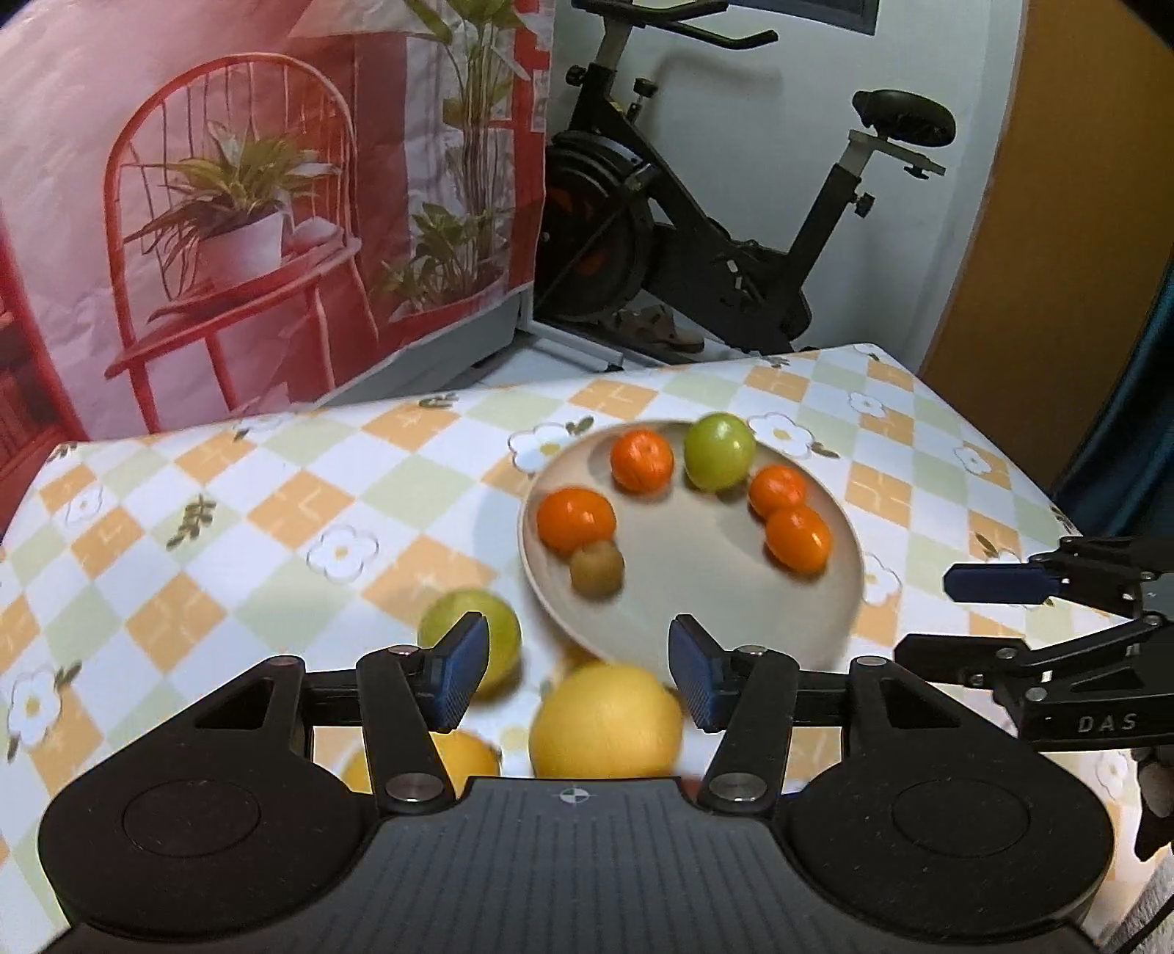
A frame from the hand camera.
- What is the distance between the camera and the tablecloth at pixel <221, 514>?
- 31.4 centimetres.
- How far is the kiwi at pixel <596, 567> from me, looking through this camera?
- 28.1 centimetres.
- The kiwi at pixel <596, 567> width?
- 2.9 centimetres.
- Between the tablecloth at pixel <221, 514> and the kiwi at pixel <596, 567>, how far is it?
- 25.3 centimetres.
